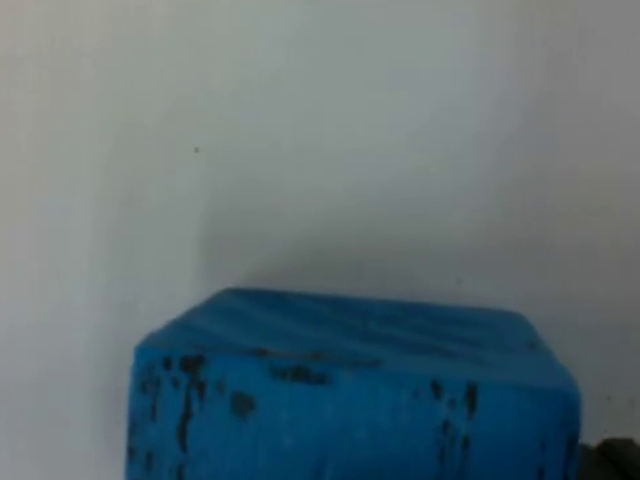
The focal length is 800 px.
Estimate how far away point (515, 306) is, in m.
0.134
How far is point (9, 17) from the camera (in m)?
0.144
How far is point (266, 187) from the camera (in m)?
0.139
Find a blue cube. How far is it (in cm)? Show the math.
Pixel: (348, 446)
Edges: (127, 433), (579, 433)
Size in pixels = 579 - 127 = 452 px
Actual size ≈ 5.1 cm
Distance = focal length × actual size / size in pixels = 800 × 5.1 / 452 = 9.0 cm
